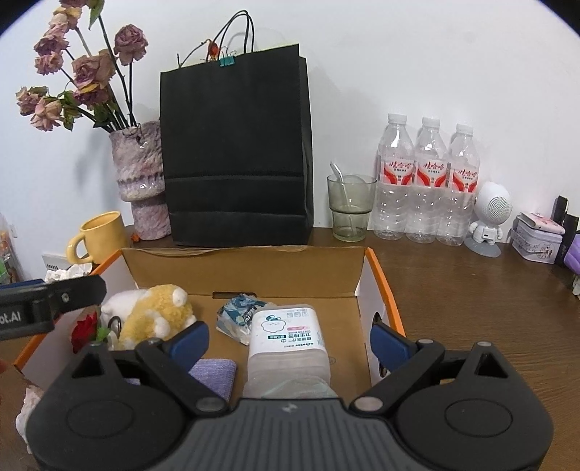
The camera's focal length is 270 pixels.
In this image, the depth of the printed label at pixel [286, 337] is roughly 22.3 cm.
Judging by eye, the folded lilac cloth at pixel [214, 373] is 22.8 cm from the camera.
Between pixel [179, 200] and pixel [146, 431], the greater distance from the camera belongs to pixel [179, 200].
The real-world distance between the folded lilac cloth at pixel [214, 373] and pixel [146, 431] is approximately 20.4 cm.
Pixel [399, 50] appears at a camera distance of 34.3 cm.
Pixel [94, 205] is more remote from the camera than pixel [455, 372] by 57.8 cm.
The picture puts pixel [398, 272] at a depth of 38.7 cm.
Seen from the camera, pixel [382, 209] lies at a depth of 46.1 cm.
